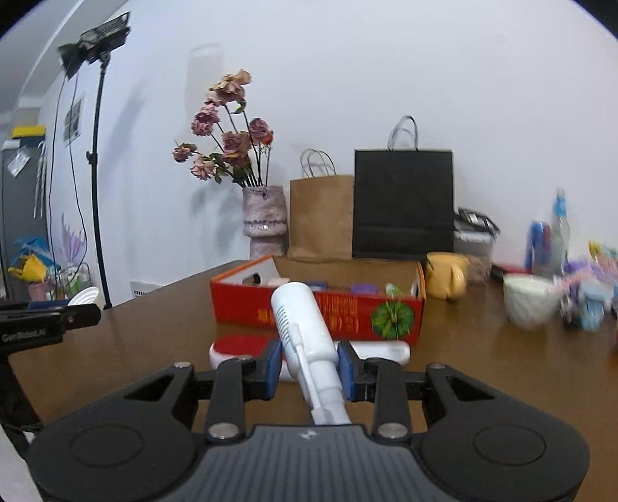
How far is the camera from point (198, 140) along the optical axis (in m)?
0.947

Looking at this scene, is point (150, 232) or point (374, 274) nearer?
point (374, 274)

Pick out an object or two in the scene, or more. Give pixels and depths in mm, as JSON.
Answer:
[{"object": "white bowl", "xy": [529, 299], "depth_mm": 355}]

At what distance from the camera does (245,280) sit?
0.535m

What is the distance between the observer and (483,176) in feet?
2.113

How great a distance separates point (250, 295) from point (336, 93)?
2.212 ft

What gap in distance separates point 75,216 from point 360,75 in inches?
77.47

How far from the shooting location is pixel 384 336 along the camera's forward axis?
0.372 m

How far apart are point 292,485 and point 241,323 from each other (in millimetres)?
419

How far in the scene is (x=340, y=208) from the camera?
0.755 m

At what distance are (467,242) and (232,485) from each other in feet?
2.327

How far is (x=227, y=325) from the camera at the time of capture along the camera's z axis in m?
0.448

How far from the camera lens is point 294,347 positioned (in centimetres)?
13.3

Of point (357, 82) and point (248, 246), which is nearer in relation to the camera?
point (357, 82)

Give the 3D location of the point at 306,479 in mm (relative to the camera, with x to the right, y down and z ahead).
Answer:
(-1, 36, 42)

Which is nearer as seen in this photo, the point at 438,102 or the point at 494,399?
the point at 494,399

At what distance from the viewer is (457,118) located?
626 mm

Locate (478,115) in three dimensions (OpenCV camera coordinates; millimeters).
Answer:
(463, -449, 597)
